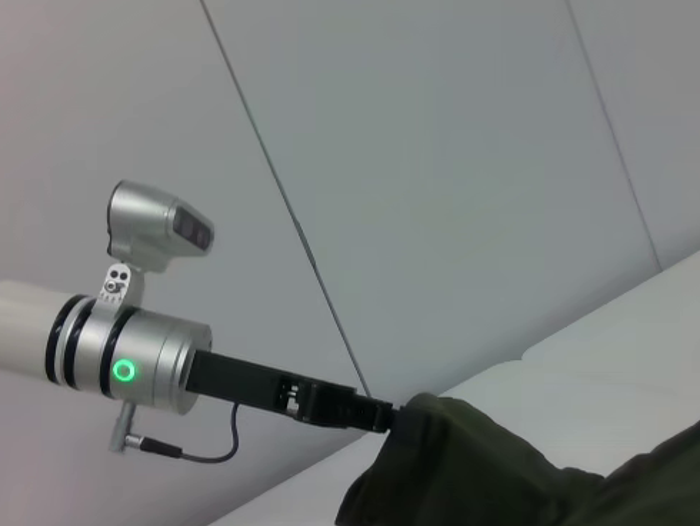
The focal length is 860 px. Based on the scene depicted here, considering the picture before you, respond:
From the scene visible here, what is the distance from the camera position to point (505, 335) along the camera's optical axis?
95.9 centimetres

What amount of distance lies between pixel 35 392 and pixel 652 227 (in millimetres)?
694

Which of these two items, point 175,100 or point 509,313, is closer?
point 175,100

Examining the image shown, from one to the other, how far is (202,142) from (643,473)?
1.631 ft

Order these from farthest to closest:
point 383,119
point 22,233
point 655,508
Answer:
point 383,119
point 22,233
point 655,508

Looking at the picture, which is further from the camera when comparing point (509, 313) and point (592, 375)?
point (509, 313)

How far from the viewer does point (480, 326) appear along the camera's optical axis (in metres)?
0.949

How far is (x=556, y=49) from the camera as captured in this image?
37.62 inches

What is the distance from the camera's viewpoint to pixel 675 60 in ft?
3.296

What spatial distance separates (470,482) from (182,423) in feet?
1.368

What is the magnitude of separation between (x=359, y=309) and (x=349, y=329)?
2.3 cm

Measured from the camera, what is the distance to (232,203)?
0.847 m

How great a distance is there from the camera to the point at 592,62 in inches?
38.23

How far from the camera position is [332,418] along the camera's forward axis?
0.508m

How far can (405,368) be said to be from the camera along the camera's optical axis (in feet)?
3.025

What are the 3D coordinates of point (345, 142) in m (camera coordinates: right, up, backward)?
(-0.005, 0.124, -0.883)

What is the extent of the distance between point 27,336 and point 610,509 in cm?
35.8

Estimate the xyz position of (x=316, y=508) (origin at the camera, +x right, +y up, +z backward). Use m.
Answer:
(-0.029, -0.215, -0.766)

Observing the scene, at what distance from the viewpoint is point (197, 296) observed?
843mm

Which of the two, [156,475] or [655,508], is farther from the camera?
[156,475]

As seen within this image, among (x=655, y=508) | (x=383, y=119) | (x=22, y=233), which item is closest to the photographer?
(x=655, y=508)

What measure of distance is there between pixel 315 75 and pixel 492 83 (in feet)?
0.657

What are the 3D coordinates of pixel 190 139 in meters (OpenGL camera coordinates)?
(-0.152, 0.118, -0.829)
